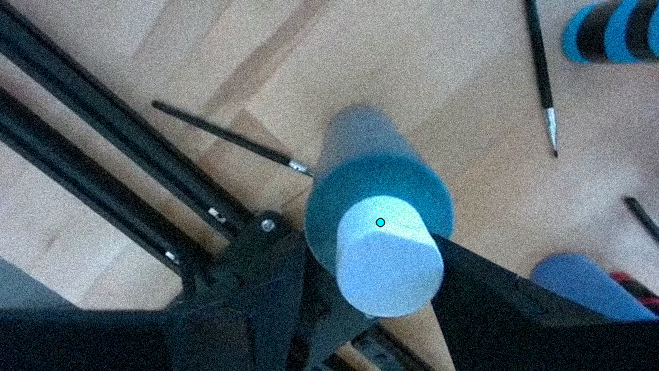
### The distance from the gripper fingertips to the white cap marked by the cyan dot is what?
Approx. 2.7 centimeters.

